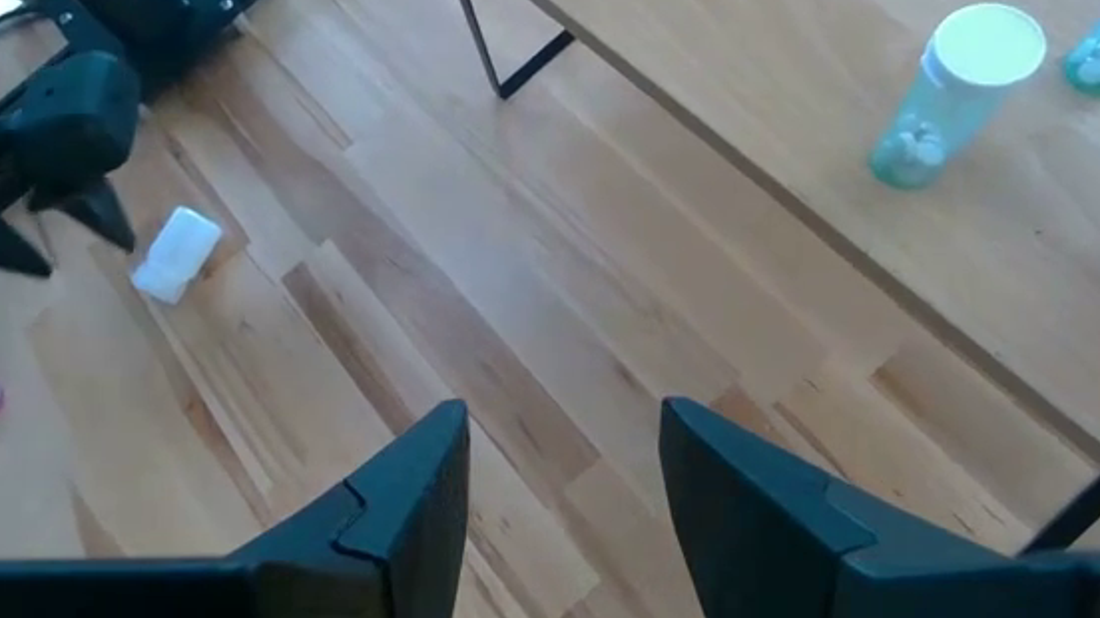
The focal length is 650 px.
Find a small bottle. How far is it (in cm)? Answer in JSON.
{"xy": [985, 50], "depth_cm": 17.0}
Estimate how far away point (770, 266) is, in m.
0.375
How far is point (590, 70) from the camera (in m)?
0.435
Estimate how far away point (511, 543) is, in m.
0.359
